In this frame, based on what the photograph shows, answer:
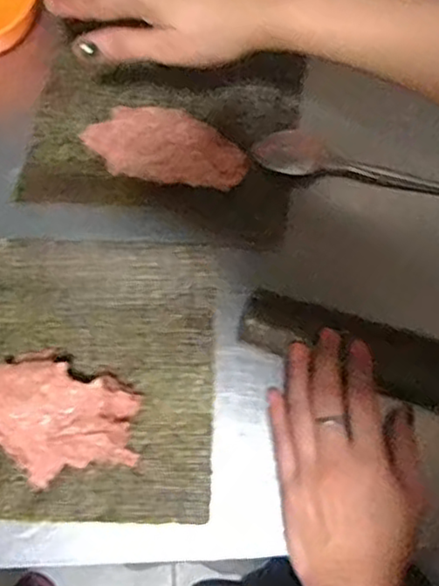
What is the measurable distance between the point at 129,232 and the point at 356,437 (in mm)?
210

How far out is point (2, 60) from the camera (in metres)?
0.529

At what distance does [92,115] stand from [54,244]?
11.2 cm

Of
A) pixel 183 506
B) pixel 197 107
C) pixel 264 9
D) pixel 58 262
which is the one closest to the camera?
pixel 264 9

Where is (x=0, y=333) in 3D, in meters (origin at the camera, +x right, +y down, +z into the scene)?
(-0.152, 0.027, 0.464)

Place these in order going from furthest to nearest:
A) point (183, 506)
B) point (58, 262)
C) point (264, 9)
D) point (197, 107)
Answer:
point (197, 107)
point (58, 262)
point (183, 506)
point (264, 9)

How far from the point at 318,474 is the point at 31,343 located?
21.0 cm

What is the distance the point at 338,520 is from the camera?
0.398 meters

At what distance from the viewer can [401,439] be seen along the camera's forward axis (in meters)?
0.427

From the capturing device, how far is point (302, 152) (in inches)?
19.87

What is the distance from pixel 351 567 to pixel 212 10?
331 millimetres

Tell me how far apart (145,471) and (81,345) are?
0.095 m

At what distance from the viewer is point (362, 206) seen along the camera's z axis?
1.691ft

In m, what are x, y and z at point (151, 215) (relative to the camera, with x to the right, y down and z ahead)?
(-0.050, -0.058, 0.491)

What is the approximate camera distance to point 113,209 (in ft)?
1.590

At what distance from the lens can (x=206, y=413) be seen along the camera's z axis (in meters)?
0.452

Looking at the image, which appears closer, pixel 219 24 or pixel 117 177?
pixel 219 24

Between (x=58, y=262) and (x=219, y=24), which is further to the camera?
(x=58, y=262)

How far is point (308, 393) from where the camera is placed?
1.378ft

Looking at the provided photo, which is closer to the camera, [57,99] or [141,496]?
[141,496]

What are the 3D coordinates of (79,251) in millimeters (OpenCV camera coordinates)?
(-101, -30, 480)

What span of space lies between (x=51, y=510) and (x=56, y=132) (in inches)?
10.86

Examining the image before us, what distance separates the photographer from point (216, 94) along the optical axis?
526 millimetres
